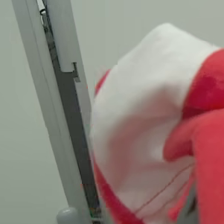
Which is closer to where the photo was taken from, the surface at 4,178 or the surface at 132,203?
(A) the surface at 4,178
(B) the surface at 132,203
(B)
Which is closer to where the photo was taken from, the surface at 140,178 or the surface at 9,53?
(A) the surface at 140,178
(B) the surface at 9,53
(A)
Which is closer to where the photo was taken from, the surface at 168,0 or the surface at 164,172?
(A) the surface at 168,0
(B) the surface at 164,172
(B)
